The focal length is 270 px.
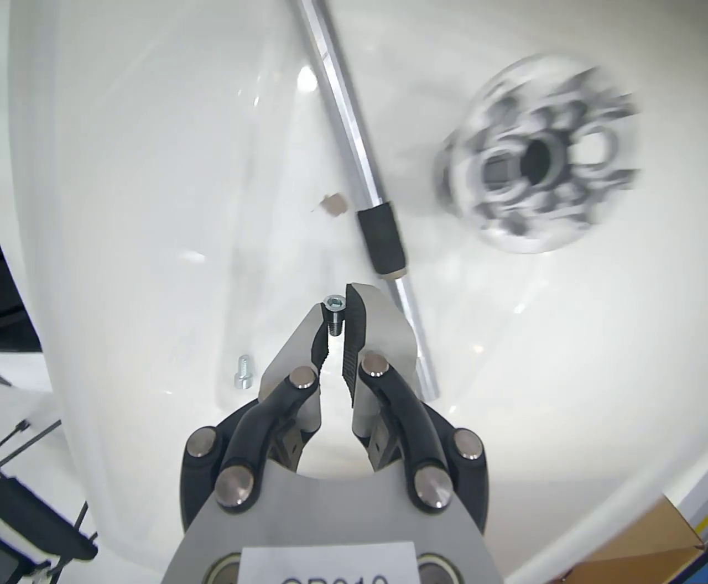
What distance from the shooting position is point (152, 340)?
188mm

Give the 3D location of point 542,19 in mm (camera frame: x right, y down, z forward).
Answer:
(89, -121, 107)

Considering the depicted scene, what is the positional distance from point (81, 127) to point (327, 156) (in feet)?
0.469

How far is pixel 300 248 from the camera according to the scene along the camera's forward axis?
0.515 feet

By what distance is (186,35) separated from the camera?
0.394ft

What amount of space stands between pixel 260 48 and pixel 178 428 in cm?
27.8

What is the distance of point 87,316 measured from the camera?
0.185 m

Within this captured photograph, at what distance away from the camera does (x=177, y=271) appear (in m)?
0.166

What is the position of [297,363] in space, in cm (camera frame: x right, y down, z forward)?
(-1.7, 2.6, 8.9)

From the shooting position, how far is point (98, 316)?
0.184m

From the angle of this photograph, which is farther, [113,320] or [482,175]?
[113,320]

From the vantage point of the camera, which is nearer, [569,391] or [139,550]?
[569,391]

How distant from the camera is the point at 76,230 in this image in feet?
0.527

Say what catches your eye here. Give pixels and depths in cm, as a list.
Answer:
- long rod [354,142]: 13.5 cm
- hub [539,165]: 7.4 cm

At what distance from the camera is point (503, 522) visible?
0.241 m

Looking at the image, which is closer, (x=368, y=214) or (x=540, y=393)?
(x=368, y=214)

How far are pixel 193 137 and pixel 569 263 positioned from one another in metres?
0.221

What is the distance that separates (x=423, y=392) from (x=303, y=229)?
0.418 ft
